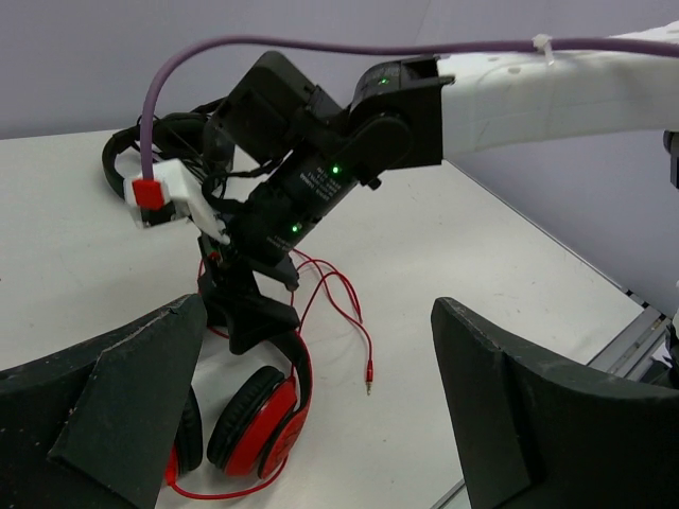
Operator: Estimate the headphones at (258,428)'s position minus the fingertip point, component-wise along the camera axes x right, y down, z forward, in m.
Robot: (-0.050, 0.112, 0.163)
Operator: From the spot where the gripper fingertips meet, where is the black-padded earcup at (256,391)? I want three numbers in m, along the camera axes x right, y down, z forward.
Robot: (-0.054, 0.089, 0.180)
